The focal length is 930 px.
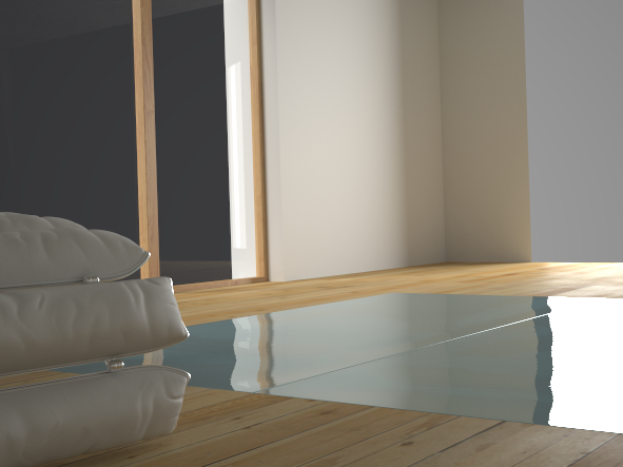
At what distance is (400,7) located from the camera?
23.0ft

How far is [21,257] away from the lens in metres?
1.59

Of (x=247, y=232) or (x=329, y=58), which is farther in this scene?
(x=329, y=58)

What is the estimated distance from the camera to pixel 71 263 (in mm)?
1655

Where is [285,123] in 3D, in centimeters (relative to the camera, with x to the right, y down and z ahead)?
(-17, -69, 588)

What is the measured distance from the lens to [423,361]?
8.34 feet

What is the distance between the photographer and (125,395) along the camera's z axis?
62.8 inches

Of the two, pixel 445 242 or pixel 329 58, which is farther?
pixel 445 242

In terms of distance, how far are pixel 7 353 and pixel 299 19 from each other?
15.9 ft

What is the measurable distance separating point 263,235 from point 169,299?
13.8 feet

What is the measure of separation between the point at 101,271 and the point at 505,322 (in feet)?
6.54

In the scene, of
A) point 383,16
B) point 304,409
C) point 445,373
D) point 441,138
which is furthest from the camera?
point 441,138

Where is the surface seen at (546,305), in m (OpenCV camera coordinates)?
(0.98, 0.30, 3.90)

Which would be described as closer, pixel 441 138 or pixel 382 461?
pixel 382 461

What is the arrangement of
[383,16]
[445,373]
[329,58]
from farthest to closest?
[383,16] > [329,58] > [445,373]

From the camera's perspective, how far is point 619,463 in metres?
1.47

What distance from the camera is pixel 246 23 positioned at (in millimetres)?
5814

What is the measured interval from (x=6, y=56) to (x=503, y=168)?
4048 mm

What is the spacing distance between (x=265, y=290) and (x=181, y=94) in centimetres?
122

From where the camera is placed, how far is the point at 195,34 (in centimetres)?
545

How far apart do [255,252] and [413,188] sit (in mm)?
1775

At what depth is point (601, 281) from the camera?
501 centimetres

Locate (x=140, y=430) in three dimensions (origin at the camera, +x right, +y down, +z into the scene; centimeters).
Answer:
(-29, 34, 162)
